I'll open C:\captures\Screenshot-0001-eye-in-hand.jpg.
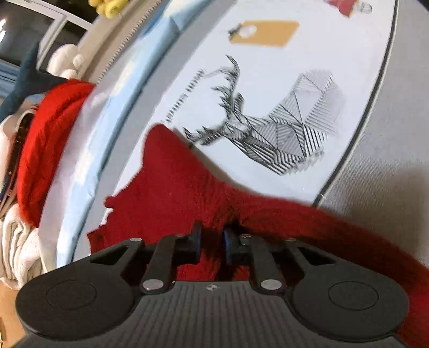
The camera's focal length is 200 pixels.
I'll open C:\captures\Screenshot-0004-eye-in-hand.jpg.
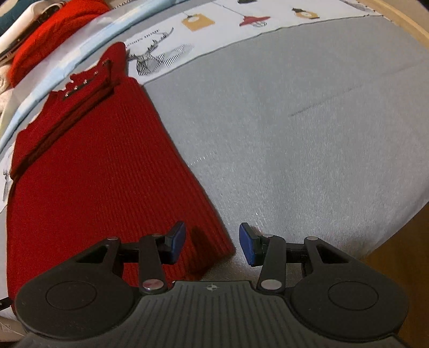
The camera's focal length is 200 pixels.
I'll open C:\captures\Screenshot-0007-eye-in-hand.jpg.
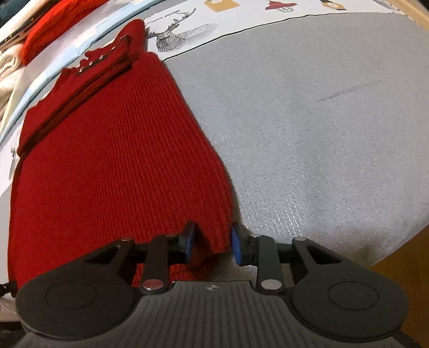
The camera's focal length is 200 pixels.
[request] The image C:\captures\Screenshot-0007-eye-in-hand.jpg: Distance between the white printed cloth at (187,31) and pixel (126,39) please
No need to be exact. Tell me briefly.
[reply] Roughly 12 cm.
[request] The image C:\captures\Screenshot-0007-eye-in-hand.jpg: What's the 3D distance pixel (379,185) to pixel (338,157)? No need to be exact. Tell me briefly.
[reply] Looks like 5 cm.
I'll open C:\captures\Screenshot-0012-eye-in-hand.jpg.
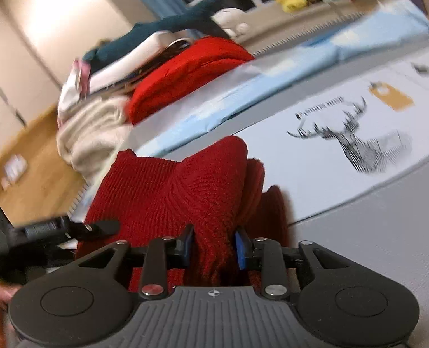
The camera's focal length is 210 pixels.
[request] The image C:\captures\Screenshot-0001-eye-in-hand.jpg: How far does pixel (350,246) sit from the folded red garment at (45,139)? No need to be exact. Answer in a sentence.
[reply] The distance is about 71 cm.
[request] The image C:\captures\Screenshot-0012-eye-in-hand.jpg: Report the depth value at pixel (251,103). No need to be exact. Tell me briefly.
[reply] Approximately 60 cm.
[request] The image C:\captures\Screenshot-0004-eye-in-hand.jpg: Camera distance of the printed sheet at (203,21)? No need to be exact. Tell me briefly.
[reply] Somewhere near 37 cm.
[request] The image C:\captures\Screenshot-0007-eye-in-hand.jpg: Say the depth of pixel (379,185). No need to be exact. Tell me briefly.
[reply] Approximately 14 cm.
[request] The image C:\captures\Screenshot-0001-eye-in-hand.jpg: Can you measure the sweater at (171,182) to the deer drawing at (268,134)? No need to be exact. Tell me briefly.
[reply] About 10 cm apart.
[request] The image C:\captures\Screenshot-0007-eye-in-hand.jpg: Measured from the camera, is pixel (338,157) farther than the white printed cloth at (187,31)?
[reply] No
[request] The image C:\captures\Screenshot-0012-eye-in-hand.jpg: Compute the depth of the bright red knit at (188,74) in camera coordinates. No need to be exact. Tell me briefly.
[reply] About 71 cm from the camera.
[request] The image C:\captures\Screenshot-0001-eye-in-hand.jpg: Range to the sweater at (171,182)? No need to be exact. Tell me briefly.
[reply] Estimated at 18 cm.
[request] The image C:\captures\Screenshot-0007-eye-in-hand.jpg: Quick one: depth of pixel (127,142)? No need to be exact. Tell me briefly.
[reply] Roughly 20 cm.
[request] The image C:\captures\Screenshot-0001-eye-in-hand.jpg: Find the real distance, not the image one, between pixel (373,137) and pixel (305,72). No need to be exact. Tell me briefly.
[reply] roughly 10 cm
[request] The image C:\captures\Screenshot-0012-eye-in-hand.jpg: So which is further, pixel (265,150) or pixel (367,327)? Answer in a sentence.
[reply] Pixel (265,150) is further away.
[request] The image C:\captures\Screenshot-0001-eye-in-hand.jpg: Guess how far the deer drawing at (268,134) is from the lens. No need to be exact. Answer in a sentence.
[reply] I'd estimate 19 cm.
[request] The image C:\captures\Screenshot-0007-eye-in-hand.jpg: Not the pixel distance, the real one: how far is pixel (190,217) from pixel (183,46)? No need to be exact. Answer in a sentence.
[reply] It's about 29 cm.
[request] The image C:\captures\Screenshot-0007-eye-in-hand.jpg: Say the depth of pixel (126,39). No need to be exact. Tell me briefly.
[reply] 29 cm from the camera.
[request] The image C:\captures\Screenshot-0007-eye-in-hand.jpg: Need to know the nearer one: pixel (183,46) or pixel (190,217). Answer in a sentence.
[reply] The nearer one is pixel (190,217).
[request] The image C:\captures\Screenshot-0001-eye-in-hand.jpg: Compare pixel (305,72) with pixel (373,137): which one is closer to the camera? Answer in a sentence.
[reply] Pixel (373,137) is the nearer one.
